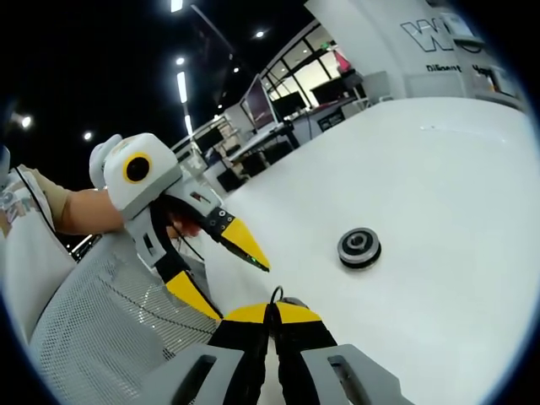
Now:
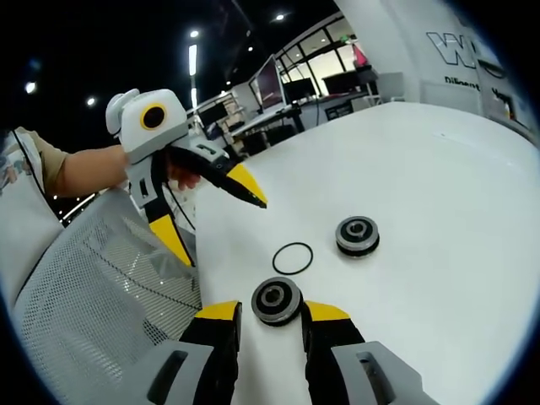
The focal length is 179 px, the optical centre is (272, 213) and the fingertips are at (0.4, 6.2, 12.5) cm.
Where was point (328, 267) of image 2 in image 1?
[333, 282]
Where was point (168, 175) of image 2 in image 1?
[171, 219]
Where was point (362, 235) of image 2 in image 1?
[363, 247]
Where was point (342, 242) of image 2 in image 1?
[344, 256]
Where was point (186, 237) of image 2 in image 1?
[196, 267]
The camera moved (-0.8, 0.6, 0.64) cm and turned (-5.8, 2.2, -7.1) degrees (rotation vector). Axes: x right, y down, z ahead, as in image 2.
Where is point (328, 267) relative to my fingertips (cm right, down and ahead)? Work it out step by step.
Match in image 1: (333, 282)
Lens distortion: too large to triangulate
Depth: about 15.5 cm
Right of the camera: about 5.3 cm
Down from the camera: about 5.0 cm
Offset = (right, down, depth) - fingertips = (5.3, 5.0, 15.5) - (0.4, 6.2, 12.5) = (4.9, -1.2, 3.0) cm
Between the fingers? no
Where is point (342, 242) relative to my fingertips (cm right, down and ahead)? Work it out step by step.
Match in image 1: (344, 256)
Lens distortion: small
Corrected for the turn = (344, 256) rotated by (5.8, -2.2, 7.1) degrees = (330, 245)
Shift in x = 330 - 342 = -12 px
Pixels from centre = 330 - 272 = 58 px
Depth = (focal length * move right - pixels from centre * move ahead) / shift = (179 * (-0.8) - 58 * 0.64) / (-12) = (-143.2 - 37.12) / (-12) = -180.32 / (-12) = 15.0 cm
Right of the camera: about 6.3 cm
Down from the camera: about 2.6 cm
Offset = (right, down, depth) - fingertips = (6.3, 2.6, 15.0) - (0.4, 6.2, 12.5) = (5.9, -3.6, 2.5) cm
Between the fingers? no
